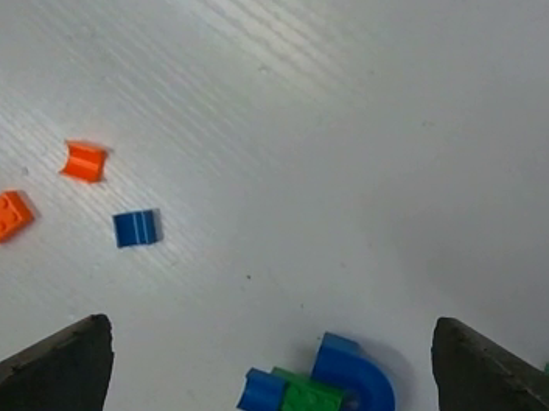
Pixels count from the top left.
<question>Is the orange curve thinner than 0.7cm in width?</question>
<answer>nope</answer>
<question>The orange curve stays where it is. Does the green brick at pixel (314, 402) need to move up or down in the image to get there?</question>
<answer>up</answer>
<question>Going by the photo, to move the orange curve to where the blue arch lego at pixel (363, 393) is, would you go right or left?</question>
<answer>right</answer>
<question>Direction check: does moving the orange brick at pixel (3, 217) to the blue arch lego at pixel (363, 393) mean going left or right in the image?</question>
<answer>right</answer>
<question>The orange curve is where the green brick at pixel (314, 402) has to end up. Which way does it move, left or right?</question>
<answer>left</answer>
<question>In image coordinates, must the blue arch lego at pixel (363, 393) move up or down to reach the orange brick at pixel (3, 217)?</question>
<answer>up</answer>
